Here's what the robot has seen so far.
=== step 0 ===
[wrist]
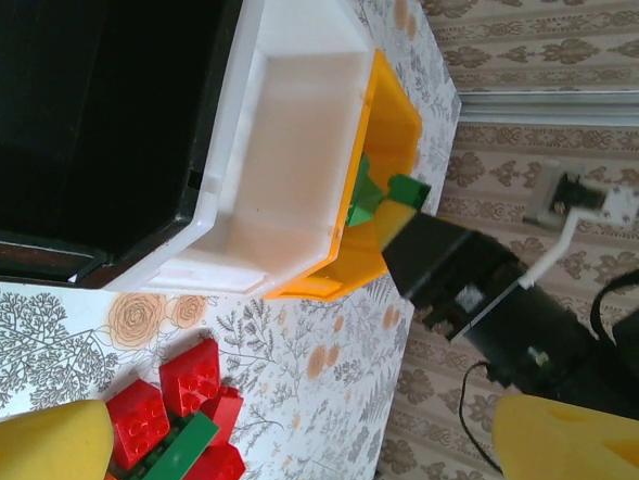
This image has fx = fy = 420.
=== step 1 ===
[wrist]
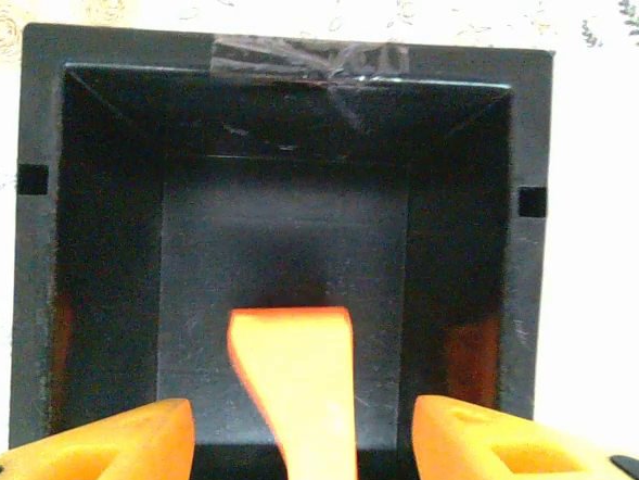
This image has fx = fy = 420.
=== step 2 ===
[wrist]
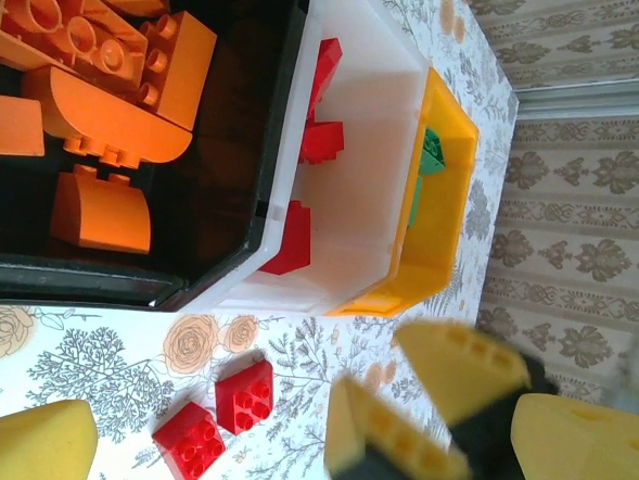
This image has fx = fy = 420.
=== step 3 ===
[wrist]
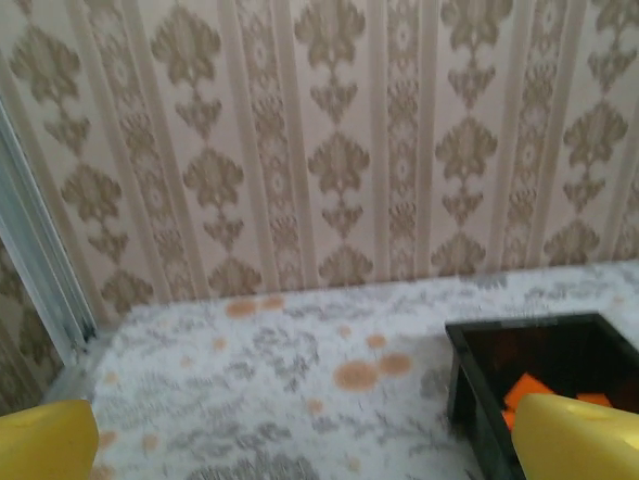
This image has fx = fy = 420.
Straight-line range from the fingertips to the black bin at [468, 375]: 0.230 m.
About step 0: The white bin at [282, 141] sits 0.242 m from the gripper's fingertips.
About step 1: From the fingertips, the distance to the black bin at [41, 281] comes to 0.069 m.
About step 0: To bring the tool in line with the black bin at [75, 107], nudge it left.
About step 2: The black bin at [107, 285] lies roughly 0.112 m from the fingertips.
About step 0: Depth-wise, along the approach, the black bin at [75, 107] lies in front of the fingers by 0.140 m.
